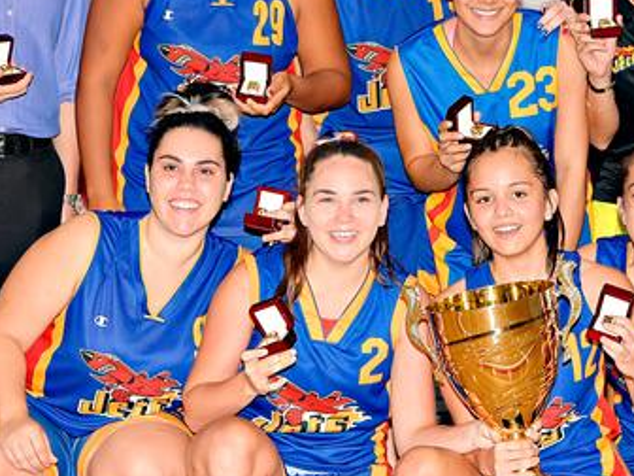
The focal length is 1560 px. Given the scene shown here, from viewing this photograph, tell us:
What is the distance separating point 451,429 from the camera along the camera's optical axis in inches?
140

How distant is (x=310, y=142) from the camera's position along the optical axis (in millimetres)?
4459

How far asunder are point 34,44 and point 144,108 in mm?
375

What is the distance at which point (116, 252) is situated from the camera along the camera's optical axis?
12.4ft

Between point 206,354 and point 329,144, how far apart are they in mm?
564

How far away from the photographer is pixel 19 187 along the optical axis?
4.00 metres

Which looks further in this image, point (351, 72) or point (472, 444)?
point (351, 72)

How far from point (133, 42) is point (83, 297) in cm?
82

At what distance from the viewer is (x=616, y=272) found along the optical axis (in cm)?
364

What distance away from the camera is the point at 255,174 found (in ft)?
14.2

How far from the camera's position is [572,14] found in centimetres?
394

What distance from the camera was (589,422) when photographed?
12.1 ft

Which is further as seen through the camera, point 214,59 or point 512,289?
point 214,59

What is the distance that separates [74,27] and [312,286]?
3.66 ft

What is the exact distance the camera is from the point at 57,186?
13.5 feet

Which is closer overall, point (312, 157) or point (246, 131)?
point (312, 157)

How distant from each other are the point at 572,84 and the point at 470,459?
1.01 meters

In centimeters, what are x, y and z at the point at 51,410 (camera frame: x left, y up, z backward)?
(64, -42, -383)

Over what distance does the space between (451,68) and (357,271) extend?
2.21ft

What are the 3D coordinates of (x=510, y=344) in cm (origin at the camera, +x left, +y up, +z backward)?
(-42, -23, -334)

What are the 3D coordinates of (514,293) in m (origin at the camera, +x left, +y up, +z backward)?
(-0.42, -0.12, -3.34)
